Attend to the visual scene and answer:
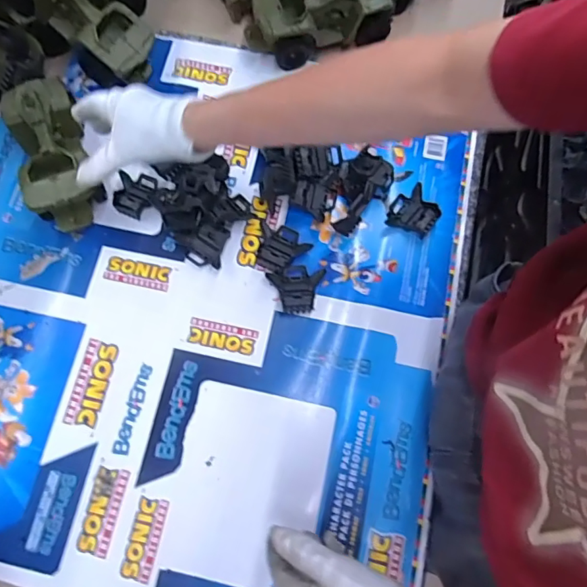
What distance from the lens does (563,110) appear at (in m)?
0.288

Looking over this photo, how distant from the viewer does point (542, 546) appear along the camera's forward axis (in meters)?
0.291

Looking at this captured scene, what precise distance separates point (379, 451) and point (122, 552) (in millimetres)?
287

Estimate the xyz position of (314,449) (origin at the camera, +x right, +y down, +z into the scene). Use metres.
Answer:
(0.023, 0.169, 0.527)

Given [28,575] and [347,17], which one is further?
[347,17]

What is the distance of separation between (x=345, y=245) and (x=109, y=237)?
288 millimetres

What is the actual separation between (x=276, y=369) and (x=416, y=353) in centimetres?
16.0

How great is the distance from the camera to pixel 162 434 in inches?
20.65

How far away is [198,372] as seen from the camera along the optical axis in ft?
1.790

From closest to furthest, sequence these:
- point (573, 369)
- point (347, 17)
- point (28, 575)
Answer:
point (573, 369), point (28, 575), point (347, 17)

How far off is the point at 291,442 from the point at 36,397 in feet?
0.941

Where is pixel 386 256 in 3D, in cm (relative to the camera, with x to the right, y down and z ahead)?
(11.2, -4.5, 59.4)

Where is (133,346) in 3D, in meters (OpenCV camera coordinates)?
(-0.184, 0.061, 0.552)

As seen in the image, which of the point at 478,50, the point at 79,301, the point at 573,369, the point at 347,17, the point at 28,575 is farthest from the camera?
the point at 347,17

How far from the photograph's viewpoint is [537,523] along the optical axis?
298 mm

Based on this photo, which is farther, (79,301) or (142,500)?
(79,301)

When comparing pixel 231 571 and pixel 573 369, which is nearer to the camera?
pixel 573 369

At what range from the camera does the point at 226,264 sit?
583mm

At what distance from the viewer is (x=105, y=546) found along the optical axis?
0.488 metres

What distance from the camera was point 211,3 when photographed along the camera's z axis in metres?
0.689

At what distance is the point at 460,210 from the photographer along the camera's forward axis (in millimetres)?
614

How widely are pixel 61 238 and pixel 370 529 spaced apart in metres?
0.484

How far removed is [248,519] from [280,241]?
1.018 ft
